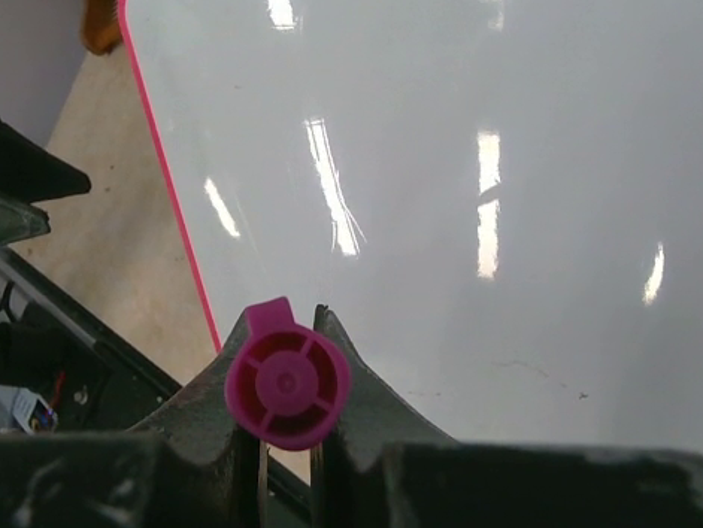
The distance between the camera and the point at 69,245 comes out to 666 mm.
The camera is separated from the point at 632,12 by 203 mm.
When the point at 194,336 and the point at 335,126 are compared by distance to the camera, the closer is the point at 335,126.
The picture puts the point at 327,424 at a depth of 74 mm.
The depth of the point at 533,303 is 271 mm.
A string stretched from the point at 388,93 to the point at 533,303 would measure 115 mm.
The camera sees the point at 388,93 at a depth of 260 mm.
